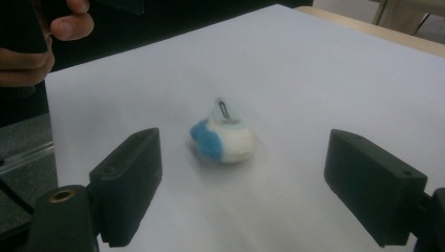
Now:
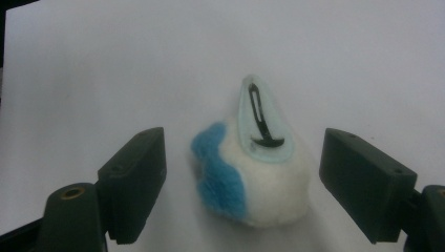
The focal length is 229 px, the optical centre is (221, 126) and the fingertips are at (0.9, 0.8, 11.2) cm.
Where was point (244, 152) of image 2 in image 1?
[219, 126]
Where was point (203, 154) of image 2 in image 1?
[197, 132]
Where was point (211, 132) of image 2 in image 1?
[200, 122]
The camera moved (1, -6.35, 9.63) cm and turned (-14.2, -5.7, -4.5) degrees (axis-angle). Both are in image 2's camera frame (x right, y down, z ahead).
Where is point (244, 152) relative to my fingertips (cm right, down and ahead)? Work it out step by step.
Match in image 1: (219, 126)
Lens distortion: small
With the camera's turn undone = (219, 126) rotated by (14.2, 5.7, 4.5) degrees = (245, 69)
Shift in y = 69 - 152 = -83 px
Pixels from centre = 69 - 126 = -57 px
Depth = (focal length * move down - pixels from centre * move ahead) / shift = (229 * (-6.35) - (-57) * 9.63) / (-83) = (-1454.15 - (-548.91)) / (-83) = -905.24 / (-83) = 10.9 cm
Right of the camera = (x - centre x) * depth / focal length = (244 - 221) * 10.9 / 229 = 1.1 cm
Down from the camera = (y - centre y) * depth / focal length = (152 - 126) * 10.9 / 229 = 1.2 cm
From the fingertips = (right, down, depth) - fingertips = (1.1, 1.2, 10.9) - (0.9, 0.8, 11.2) = (0.2, 0.4, -0.3) cm
Between the fingers? yes
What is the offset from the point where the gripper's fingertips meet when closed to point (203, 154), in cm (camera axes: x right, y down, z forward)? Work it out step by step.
Match in image 1: (197, 132)
Lens distortion: small
With the camera's turn undone = (197, 132) rotated by (14.2, 5.7, 4.5) degrees = (222, 73)
Shift in y = 73 - 154 = -81 px
Pixels from centre = 73 - 126 = -53 px
Depth = (focal length * move down - pixels from centre * move ahead) / shift = (229 * (-6.35) - (-53) * 9.63) / (-81) = (-1454.15 - (-510.39)) / (-81) = -943.76 / (-81) = 11.7 cm
Right of the camera = (x - centre x) * depth / focal length = (203 - 221) * 11.7 / 229 = -0.9 cm
Down from the camera = (y - centre y) * depth / focal length = (154 - 126) * 11.7 / 229 = 1.4 cm
From the fingertips = (right, down, depth) - fingertips = (-0.9, 1.4, 11.7) - (0.9, 0.8, 11.2) = (-1.8, 0.6, 0.5) cm
Between the fingers? yes
